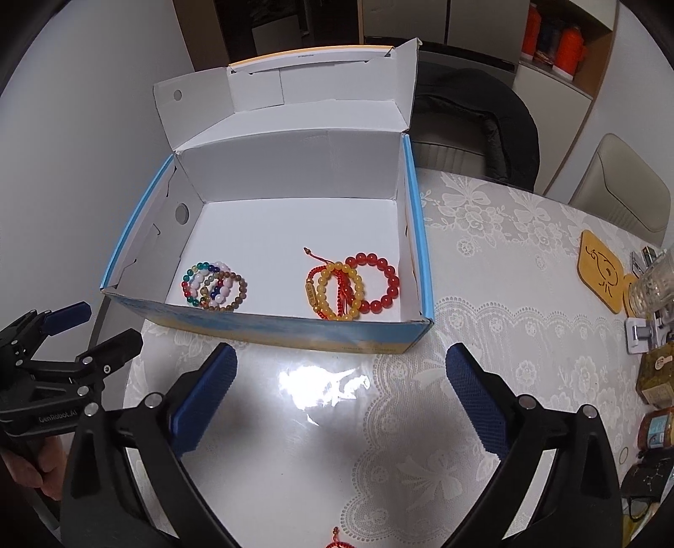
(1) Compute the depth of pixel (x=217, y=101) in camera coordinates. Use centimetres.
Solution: 37.6cm.
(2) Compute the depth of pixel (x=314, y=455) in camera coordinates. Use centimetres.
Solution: 22.4cm.
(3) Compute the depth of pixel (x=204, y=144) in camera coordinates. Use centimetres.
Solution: 29.1cm.
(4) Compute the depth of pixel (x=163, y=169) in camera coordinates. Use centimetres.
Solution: 27.9cm.
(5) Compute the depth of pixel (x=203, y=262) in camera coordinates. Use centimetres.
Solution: 31.6cm.
